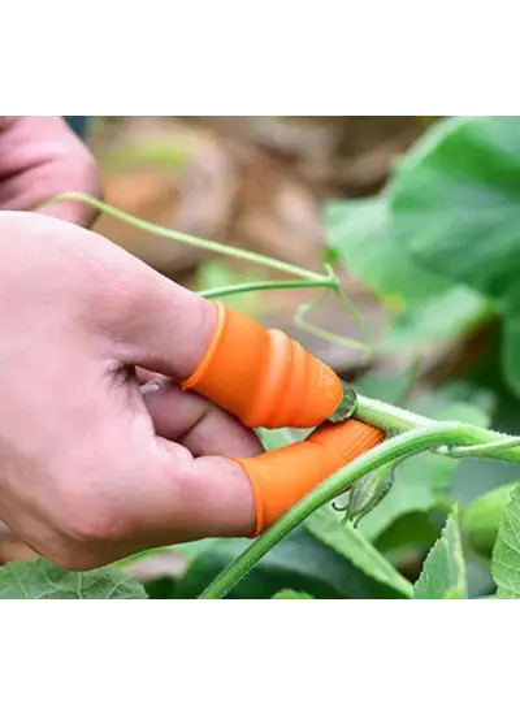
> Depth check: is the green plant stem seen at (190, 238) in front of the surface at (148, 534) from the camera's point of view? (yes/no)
No.
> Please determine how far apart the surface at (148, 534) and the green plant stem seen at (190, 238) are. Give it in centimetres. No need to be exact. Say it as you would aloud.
Twelve centimetres.
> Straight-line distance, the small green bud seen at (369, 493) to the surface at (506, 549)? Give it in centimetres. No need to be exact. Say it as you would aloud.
Five centimetres.
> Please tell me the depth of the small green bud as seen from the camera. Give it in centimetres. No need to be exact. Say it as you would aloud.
Forty-two centimetres.
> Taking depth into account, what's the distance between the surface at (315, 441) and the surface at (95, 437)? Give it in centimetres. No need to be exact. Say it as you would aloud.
Six centimetres.
